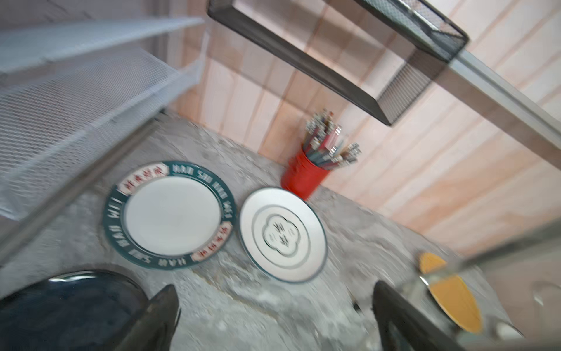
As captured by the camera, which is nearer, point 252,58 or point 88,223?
point 88,223

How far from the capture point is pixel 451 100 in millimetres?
440

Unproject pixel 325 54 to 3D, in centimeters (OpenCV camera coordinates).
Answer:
(10.6, -24.9, 41.5)

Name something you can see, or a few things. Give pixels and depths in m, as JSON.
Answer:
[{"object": "dark-lettered plate", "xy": [169, 216], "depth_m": 0.347}]

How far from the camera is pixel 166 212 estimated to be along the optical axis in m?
0.348

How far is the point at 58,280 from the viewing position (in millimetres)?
227

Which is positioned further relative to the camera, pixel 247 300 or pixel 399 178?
pixel 399 178

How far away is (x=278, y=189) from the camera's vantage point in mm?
466

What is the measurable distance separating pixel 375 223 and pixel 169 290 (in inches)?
24.37

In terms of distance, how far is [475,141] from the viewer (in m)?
0.487

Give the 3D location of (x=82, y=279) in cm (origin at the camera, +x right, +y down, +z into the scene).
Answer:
(-23.3, 11.1, 23.7)

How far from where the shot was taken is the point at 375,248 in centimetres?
52.3

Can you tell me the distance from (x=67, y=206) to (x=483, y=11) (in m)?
0.750

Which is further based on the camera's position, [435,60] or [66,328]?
[435,60]

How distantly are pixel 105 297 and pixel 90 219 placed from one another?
11.8 centimetres

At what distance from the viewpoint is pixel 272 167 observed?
54.4 cm

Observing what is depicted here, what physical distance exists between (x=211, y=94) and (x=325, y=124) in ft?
0.967

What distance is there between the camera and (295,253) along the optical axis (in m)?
0.407
